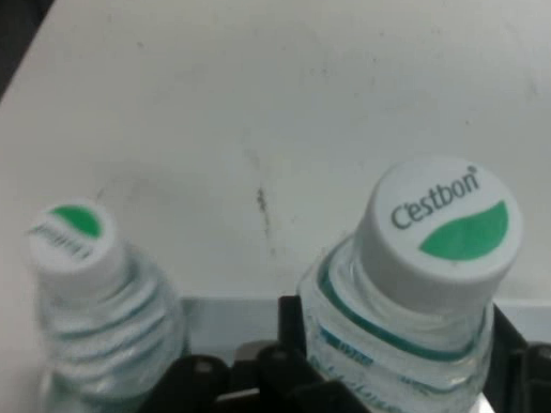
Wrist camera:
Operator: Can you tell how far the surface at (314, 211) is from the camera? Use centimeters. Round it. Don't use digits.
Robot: Forty-six centimetres
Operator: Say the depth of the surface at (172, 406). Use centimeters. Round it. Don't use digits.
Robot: Twelve centimetres
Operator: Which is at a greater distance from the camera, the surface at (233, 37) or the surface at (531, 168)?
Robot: The surface at (233, 37)
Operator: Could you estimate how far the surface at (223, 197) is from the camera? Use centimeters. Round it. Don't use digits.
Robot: Forty-six centimetres
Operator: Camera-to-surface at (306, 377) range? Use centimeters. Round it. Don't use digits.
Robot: Thirteen centimetres
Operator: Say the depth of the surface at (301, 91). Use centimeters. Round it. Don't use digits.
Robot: Fifty-two centimetres
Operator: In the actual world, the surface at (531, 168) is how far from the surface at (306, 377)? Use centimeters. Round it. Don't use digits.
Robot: Forty centimetres
